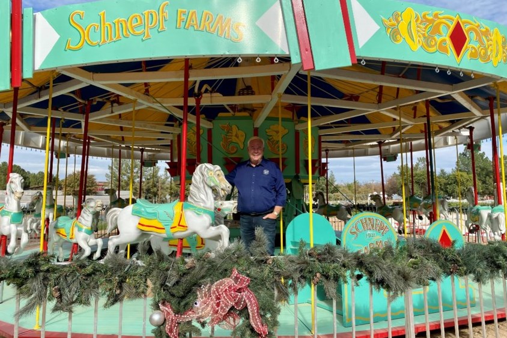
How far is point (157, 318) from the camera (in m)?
2.29
